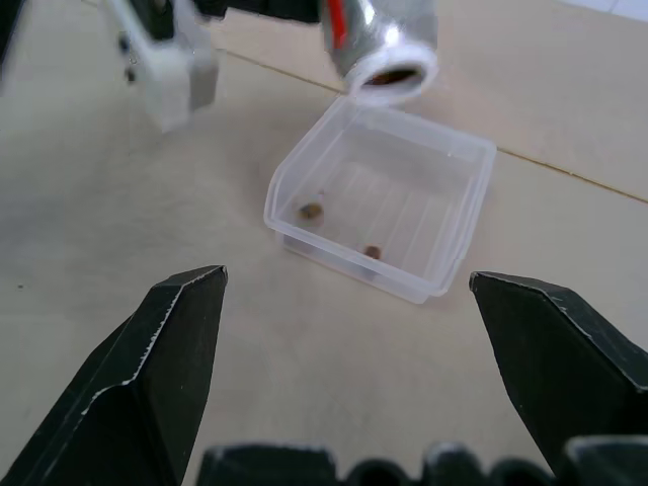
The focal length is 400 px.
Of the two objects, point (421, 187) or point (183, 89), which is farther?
point (421, 187)

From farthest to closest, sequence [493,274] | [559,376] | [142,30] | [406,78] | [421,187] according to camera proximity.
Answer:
[421,187], [406,78], [142,30], [493,274], [559,376]

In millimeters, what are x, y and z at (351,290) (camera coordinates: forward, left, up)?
(224, -18, -26)

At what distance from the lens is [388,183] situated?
0.282m

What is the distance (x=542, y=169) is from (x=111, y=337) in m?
0.336

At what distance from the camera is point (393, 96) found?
0.206 m

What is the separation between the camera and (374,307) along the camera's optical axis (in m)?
0.218

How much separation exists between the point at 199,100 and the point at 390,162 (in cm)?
16.9

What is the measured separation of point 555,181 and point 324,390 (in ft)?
0.809

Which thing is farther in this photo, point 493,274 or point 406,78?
point 406,78

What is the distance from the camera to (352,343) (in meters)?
0.202

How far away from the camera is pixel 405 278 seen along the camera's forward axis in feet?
0.688

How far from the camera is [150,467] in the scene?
0.063 meters

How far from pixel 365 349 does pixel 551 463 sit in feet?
0.427

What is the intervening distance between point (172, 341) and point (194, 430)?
2.2 centimetres

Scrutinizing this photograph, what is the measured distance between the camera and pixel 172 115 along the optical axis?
164mm

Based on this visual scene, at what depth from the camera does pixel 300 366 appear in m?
0.190

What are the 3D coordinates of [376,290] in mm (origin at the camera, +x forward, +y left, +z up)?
(226, -32, -26)

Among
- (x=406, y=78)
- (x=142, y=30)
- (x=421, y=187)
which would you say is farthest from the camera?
(x=421, y=187)

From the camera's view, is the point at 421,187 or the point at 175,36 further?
the point at 421,187

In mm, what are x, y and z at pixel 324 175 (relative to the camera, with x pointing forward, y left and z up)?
(280, -3, 47)

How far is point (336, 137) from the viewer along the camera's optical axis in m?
0.279

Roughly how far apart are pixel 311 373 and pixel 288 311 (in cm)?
3.6
